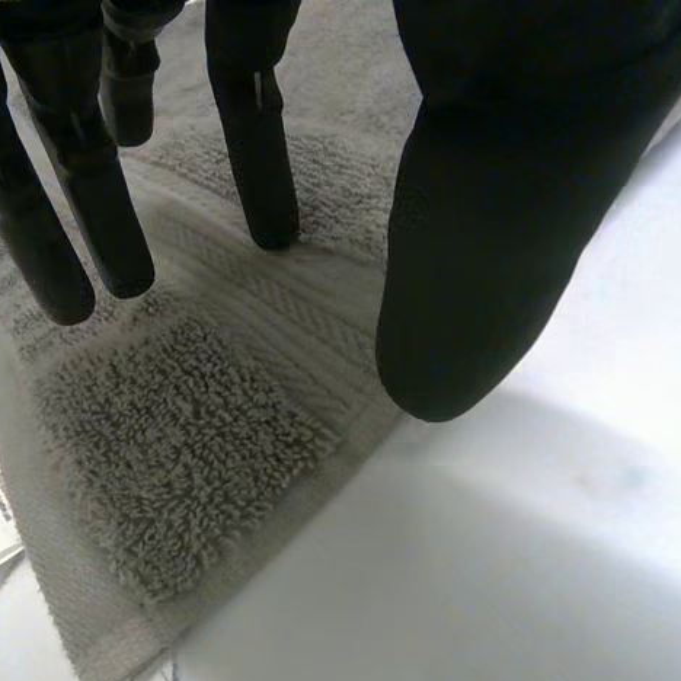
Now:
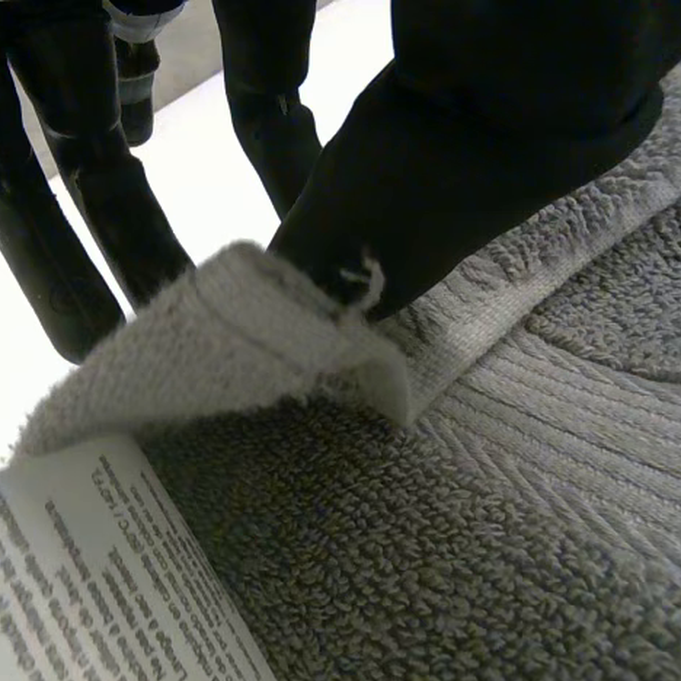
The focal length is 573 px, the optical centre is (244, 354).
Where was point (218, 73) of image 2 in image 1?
hidden
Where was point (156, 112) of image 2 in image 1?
hidden
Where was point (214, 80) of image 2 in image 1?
hidden
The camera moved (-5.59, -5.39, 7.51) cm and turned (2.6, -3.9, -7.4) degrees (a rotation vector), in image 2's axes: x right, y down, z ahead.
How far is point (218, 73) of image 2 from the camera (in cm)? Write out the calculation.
Match in image 1: hidden, so can't triangulate
Estimated depth ≈ 60.6 cm
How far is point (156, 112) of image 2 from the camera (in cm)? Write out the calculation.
Match in image 1: hidden, so can't triangulate
Estimated depth ≈ 59.2 cm
